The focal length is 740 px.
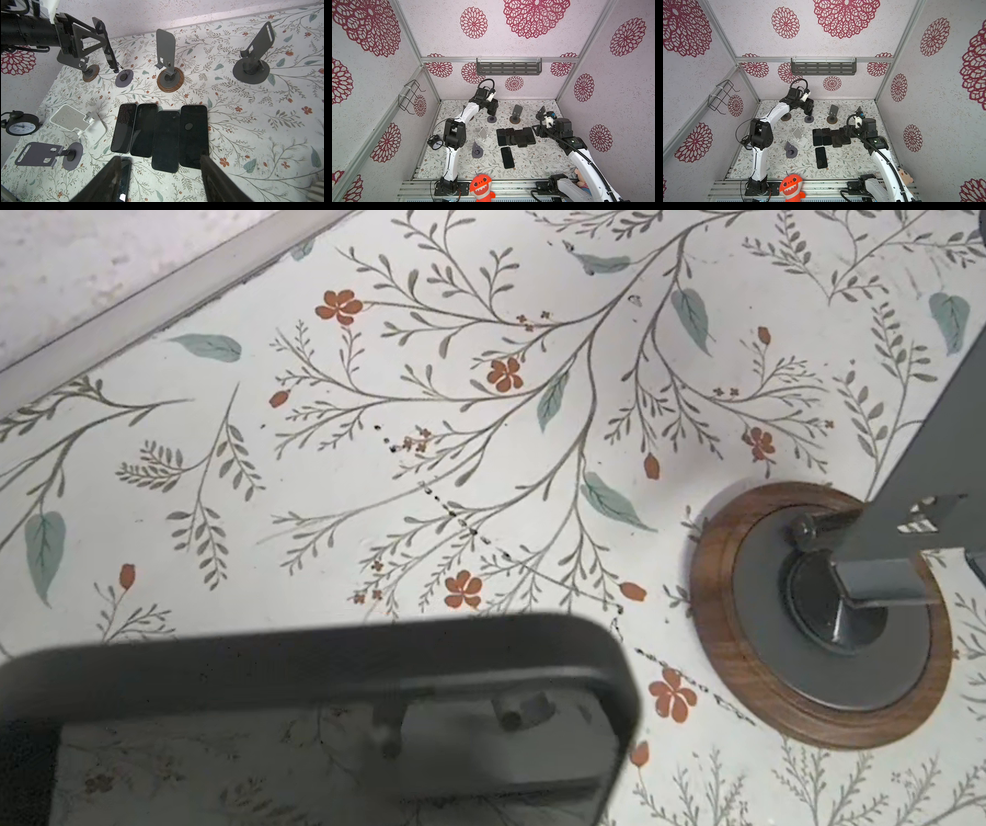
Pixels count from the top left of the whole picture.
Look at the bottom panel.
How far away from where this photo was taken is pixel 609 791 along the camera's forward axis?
0.088 m

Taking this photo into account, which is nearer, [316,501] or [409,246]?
[316,501]

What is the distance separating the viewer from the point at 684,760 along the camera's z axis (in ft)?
0.888

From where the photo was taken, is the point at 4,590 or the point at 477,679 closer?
the point at 477,679

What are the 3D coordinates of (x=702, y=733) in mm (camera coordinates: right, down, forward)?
(70, 70, 275)

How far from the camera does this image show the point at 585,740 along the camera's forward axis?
80 millimetres

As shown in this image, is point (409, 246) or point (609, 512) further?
point (409, 246)

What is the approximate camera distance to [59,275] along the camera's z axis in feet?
0.925

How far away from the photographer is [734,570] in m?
0.290

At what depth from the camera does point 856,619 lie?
0.286 m

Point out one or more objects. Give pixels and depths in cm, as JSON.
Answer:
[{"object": "phone", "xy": [294, 808], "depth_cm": 8.1}]

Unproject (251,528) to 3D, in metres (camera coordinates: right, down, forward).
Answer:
(-0.092, 0.004, 0.266)

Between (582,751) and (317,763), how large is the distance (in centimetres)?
2.8

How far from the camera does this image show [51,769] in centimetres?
6.8

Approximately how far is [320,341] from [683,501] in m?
0.159

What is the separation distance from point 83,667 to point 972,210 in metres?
0.448

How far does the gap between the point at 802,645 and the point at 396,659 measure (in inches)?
9.55

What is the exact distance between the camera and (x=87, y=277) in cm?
29.2
